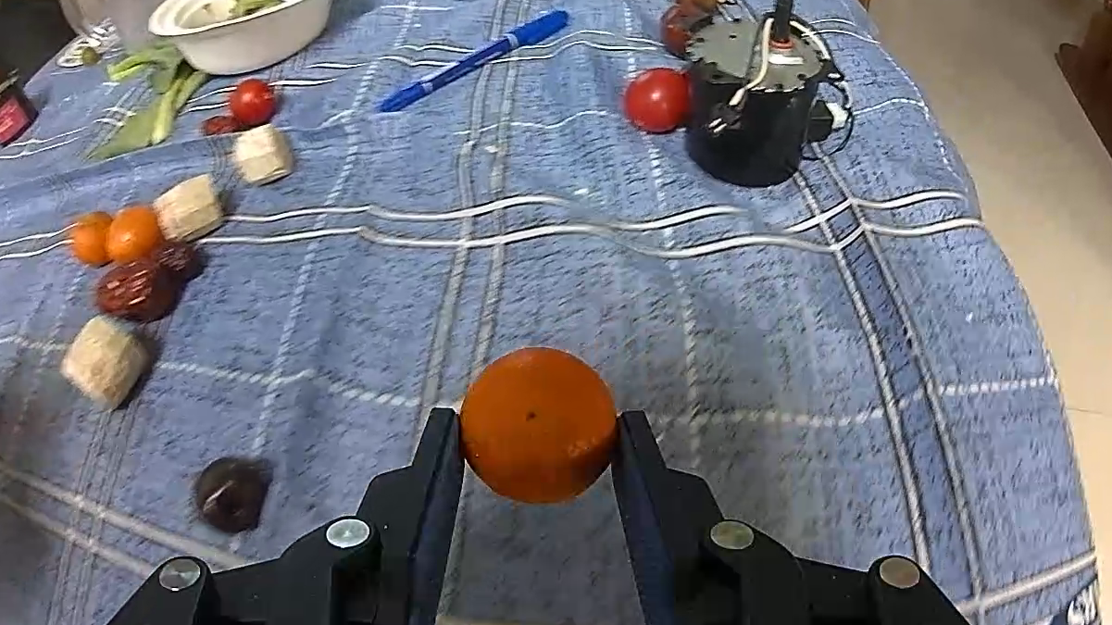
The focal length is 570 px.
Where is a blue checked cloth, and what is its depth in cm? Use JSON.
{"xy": [830, 342], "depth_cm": 17.8}
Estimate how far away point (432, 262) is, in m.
0.22
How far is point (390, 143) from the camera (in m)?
0.28
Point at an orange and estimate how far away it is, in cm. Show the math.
Pixel: (538, 421)
Endpoints: (460, 425), (616, 425)
Size in the image = 616 - 460 = 156 px
Physical size ≈ 3.1 cm
Distance = focal length · physical size / size in the image = 570 · 3.1 / 156 = 11.3 cm
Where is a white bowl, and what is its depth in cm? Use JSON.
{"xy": [224, 45], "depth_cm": 31.7}
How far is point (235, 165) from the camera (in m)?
0.28
